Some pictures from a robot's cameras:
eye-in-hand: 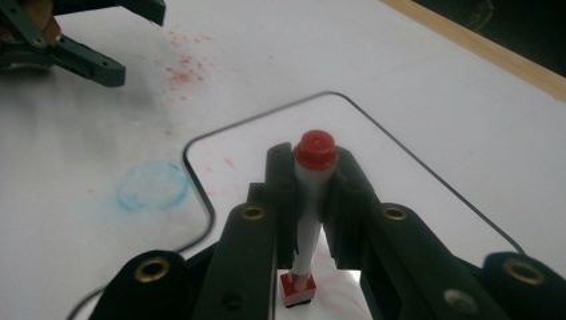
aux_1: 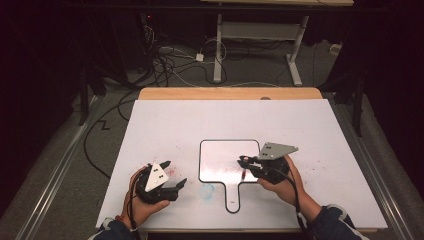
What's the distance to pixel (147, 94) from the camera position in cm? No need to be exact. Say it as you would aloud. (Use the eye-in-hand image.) Twenty-seven centimetres.
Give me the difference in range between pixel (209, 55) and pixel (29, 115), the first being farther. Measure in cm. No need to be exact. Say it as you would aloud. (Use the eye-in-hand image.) Seven centimetres.
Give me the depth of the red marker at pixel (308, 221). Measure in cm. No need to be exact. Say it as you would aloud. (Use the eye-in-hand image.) Nine centimetres.
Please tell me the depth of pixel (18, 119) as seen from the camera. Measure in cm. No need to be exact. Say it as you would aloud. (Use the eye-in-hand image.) Twenty-four centimetres.
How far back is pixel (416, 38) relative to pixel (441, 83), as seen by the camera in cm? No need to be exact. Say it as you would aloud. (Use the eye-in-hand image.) Six centimetres.
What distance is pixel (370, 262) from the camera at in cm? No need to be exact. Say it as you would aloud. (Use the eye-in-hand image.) Seven centimetres.
